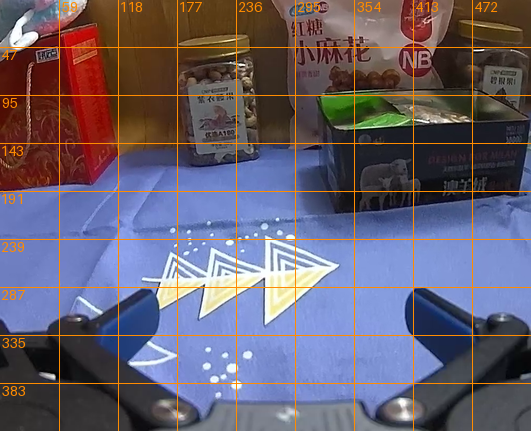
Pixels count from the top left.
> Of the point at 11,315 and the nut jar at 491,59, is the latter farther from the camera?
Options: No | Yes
Yes
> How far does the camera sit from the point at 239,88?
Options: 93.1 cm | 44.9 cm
44.9 cm
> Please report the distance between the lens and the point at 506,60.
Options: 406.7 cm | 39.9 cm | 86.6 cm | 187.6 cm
39.9 cm
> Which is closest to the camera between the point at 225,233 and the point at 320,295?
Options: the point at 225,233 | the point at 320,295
the point at 320,295
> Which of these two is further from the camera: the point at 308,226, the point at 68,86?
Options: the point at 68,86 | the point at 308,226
the point at 68,86
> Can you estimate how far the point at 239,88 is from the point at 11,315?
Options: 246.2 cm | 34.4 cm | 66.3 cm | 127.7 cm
34.4 cm
